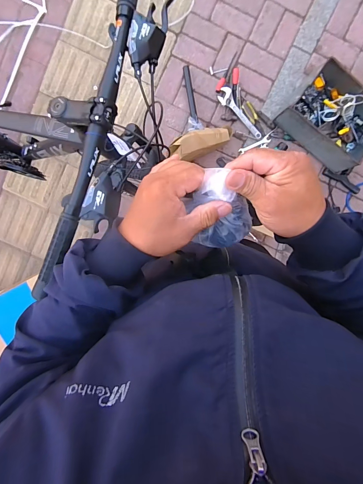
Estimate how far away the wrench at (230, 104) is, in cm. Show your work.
Edges: (222, 87), (258, 139)
True size across the view ≈ 30.0 cm
Size in the image = √((258 − 222)² + (139 − 87)²) = 63 px
Focal length ≈ 280 px
Distance = focal length × true size / size in the image = 280 × 30.0 / 63 = 133.3 cm
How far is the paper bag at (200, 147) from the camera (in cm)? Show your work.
Edges: (170, 156), (227, 127)
True size across the view ≈ 29.2 cm
Size in the image = √((227 − 170)² + (156 − 127)²) = 64 px
Distance = focal length × true size / size in the image = 280 × 29.2 / 64 = 127.8 cm
